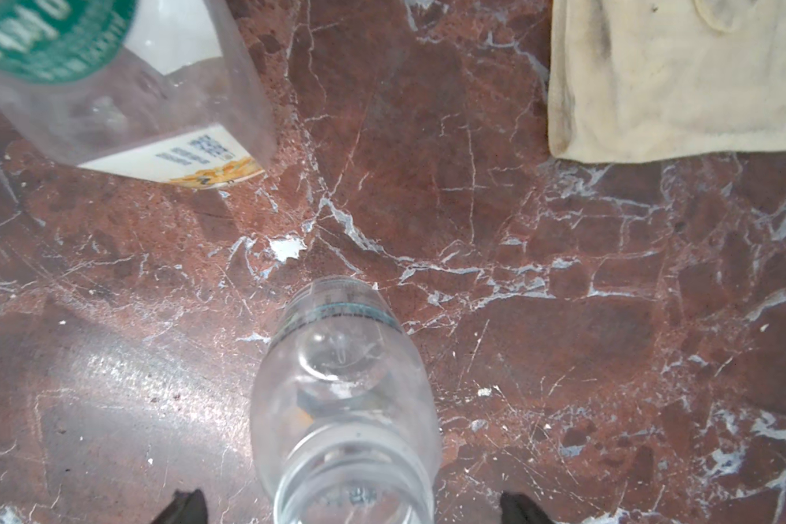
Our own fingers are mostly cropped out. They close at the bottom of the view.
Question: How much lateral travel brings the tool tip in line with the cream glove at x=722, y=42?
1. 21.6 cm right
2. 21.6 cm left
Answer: 1. 21.6 cm right

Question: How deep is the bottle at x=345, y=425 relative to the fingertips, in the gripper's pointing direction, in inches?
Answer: 0.5 in

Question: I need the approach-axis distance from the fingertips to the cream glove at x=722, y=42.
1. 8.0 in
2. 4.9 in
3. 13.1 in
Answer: 1. 8.0 in

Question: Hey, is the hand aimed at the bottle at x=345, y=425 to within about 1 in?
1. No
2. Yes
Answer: 2. Yes

